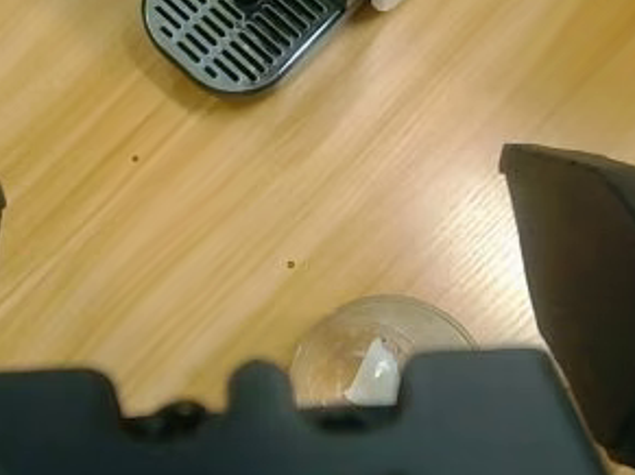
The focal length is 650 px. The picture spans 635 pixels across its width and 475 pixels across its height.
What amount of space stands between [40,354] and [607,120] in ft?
1.02

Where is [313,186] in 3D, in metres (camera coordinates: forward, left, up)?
(0.333, 0.003, 0.026)

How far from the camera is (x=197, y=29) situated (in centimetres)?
31.5

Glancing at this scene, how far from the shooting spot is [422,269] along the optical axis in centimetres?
33.0

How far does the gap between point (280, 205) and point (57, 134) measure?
0.407ft

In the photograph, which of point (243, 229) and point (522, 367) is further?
point (243, 229)

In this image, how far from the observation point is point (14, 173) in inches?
12.82

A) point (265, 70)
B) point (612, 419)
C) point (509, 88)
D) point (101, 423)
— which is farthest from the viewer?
point (509, 88)

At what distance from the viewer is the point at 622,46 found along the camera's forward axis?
0.35 meters

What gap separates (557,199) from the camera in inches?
4.30

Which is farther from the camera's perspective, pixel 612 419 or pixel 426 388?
pixel 612 419

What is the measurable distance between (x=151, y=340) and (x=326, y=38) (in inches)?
6.97

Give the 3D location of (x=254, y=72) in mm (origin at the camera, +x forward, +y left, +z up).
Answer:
(313, 31, 80)

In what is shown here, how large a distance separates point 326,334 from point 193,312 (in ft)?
0.22

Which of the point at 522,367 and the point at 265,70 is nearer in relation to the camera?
the point at 522,367

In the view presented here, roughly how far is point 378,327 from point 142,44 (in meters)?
0.19

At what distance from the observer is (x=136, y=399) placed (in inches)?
12.34

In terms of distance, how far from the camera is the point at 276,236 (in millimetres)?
329

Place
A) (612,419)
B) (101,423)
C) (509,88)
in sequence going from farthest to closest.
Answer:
(509,88)
(612,419)
(101,423)

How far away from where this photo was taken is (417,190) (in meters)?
0.34

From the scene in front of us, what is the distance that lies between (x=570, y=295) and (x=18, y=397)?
0.270 ft

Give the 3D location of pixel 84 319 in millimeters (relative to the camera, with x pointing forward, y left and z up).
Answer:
(317, 118, -41)

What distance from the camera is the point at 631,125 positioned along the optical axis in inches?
13.61
